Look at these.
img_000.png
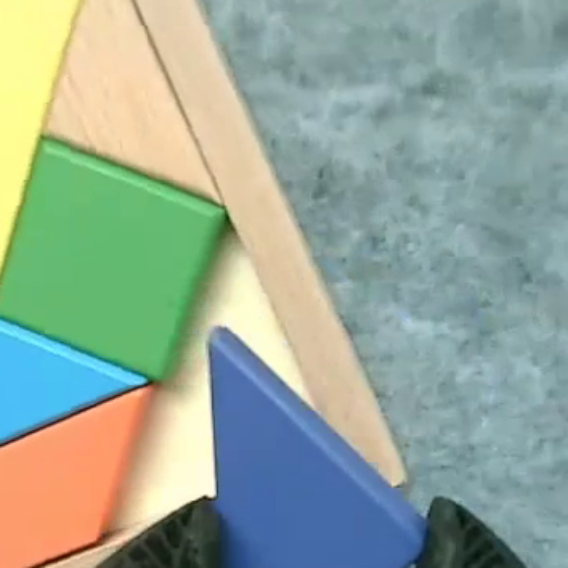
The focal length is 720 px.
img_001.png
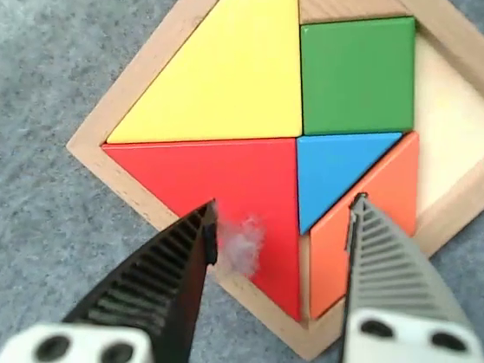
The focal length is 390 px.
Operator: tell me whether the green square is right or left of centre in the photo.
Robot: right
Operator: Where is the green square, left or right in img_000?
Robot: left
